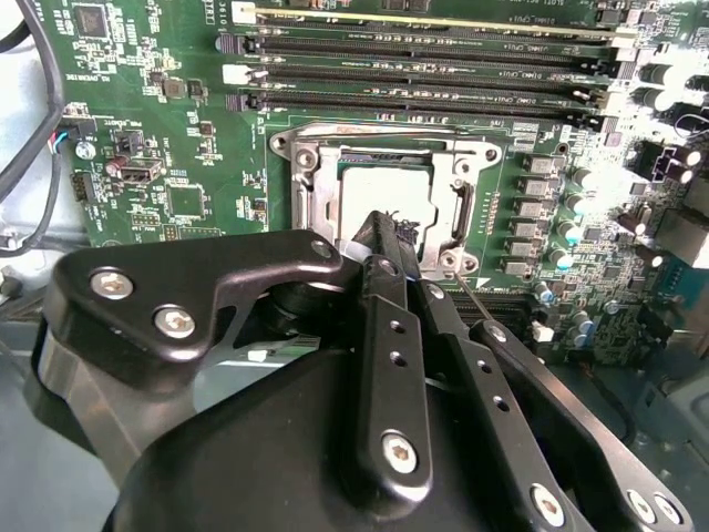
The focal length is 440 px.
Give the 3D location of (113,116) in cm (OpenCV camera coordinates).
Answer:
(-10.4, -6.4, 18.9)

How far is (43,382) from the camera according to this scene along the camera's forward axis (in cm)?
7.6

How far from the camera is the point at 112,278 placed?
74 millimetres

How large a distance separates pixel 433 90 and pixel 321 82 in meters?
0.046

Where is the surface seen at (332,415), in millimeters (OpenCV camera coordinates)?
(-3, 26, 75)

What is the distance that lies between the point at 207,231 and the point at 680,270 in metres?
0.237

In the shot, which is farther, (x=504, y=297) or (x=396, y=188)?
(x=504, y=297)

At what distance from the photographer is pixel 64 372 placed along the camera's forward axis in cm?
7.2

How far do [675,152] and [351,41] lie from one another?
144 mm

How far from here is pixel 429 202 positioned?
0.656ft

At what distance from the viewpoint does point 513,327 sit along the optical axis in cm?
23.8

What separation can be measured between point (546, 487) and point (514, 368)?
0.040 meters

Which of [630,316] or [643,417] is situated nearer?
[643,417]

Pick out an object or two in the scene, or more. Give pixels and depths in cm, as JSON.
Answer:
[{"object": "cpu cover", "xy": [382, 166], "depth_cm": 19.3}]

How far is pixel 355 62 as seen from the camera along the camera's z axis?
6.91 inches

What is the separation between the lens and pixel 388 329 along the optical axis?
0.303 feet

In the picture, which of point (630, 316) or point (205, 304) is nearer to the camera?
point (205, 304)

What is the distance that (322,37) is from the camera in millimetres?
171
